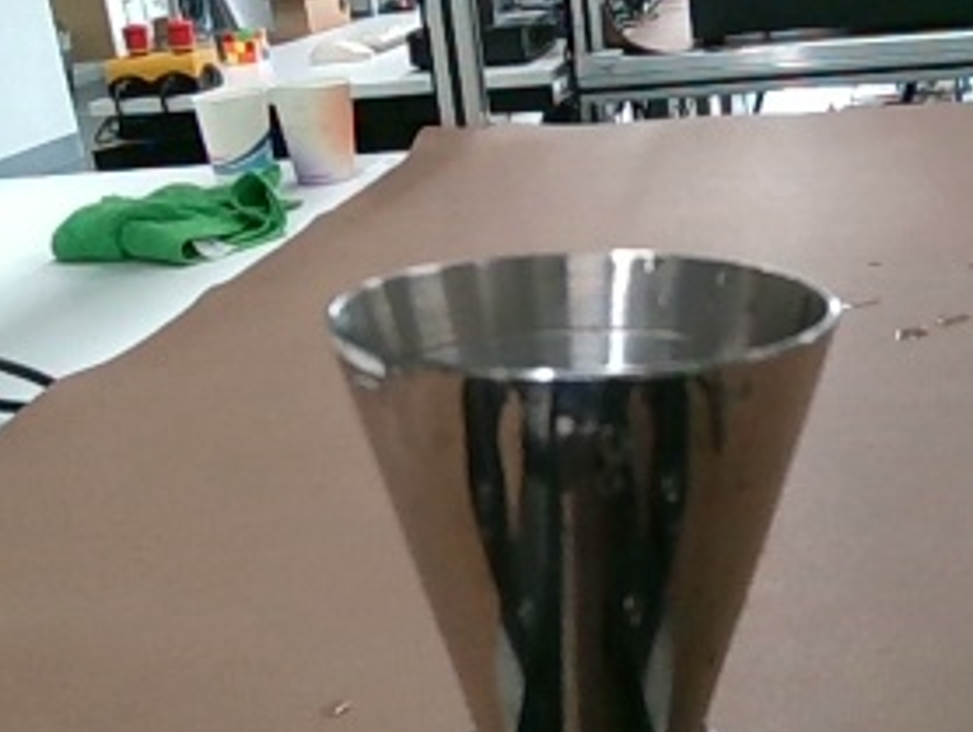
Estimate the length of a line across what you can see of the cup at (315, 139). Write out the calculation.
True size: about 8.9 cm
Endpoints: (311, 78), (319, 179)
Size in the image = sqrt((319 - 311)^2 + (179 - 78)^2) = 101 px
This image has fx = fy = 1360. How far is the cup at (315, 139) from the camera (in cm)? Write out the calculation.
Depth = focal length * true size / size in the image = 1360 * 8.9 / 101 = 119.8 cm
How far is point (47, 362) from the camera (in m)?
0.78
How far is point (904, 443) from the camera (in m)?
0.53
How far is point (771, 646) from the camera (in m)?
0.40
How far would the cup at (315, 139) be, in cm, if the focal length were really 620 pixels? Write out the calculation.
Depth = focal length * true size / size in the image = 620 * 8.9 / 101 = 54.6 cm
